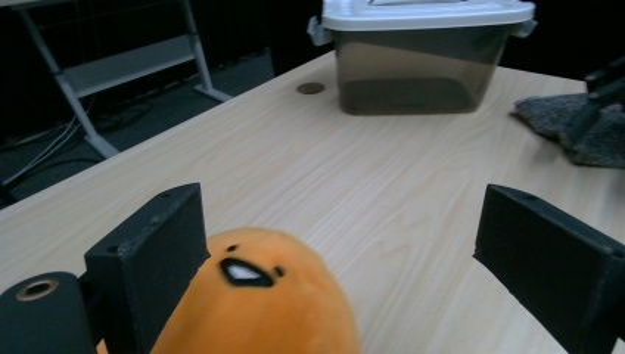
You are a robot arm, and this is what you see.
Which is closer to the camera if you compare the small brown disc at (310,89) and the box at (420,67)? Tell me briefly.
It looks like the box is nearer.
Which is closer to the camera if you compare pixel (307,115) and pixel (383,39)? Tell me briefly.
It looks like pixel (383,39) is nearer.
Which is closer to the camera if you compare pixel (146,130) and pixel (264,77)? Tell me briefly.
It looks like pixel (146,130) is nearer.
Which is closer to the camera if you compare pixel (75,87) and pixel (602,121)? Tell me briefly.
It looks like pixel (602,121) is nearer.
